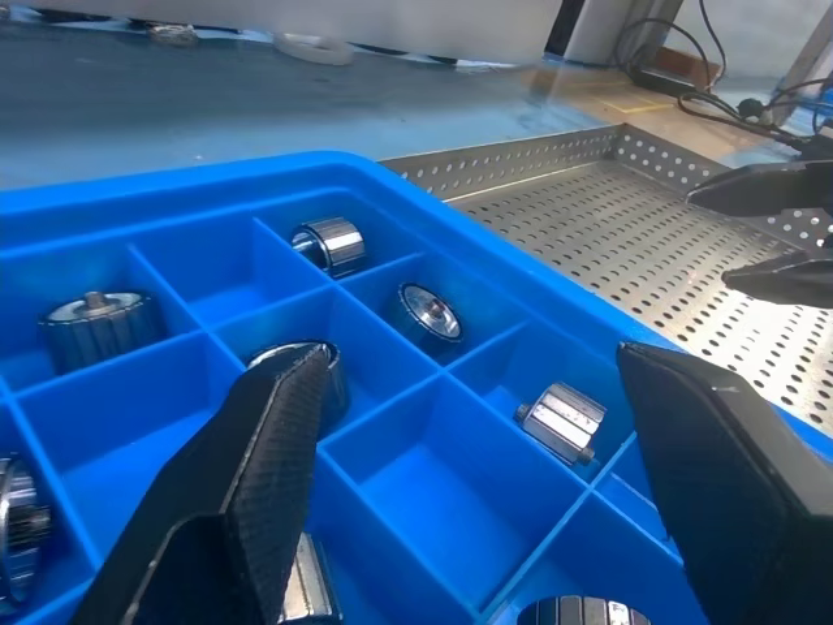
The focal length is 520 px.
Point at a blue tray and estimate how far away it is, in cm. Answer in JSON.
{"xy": [447, 520], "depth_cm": 16.5}
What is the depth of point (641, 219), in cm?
43.2
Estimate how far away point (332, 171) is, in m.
0.242
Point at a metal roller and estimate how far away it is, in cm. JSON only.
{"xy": [331, 244], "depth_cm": 22.4}
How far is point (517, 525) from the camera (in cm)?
16.6
